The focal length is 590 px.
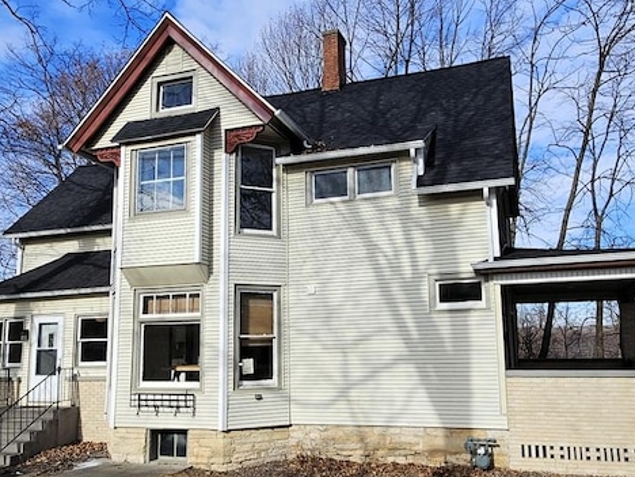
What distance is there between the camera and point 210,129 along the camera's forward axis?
39.3ft

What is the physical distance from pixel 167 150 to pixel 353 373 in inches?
226

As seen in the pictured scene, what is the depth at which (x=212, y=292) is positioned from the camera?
11491 mm

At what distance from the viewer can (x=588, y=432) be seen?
9.57m

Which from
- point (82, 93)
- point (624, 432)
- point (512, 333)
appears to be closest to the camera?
point (624, 432)

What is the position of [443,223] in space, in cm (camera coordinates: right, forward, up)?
(240, 1120, 29)

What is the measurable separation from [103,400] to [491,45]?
19750 mm

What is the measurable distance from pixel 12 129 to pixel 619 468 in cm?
1225

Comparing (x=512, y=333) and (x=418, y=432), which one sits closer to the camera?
(x=418, y=432)

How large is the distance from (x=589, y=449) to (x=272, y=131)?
818 cm

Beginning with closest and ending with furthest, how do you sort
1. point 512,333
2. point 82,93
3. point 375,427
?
point 375,427 < point 512,333 < point 82,93

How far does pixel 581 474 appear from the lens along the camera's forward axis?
31.2 feet

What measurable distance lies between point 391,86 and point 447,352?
7296 millimetres

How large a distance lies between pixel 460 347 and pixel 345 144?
15.3 ft

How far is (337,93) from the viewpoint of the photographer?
1536 cm

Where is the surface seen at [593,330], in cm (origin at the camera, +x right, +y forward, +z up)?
(1429, 2992, -477)

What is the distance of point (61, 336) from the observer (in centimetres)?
1427

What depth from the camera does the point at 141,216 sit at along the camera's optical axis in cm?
1192

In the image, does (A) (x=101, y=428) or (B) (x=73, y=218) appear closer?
(A) (x=101, y=428)

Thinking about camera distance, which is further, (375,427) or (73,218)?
(73,218)

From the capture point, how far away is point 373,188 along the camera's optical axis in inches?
468

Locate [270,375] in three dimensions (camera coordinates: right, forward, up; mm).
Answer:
(-908, 11661, -2678)

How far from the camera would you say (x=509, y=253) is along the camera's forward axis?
11.1 metres
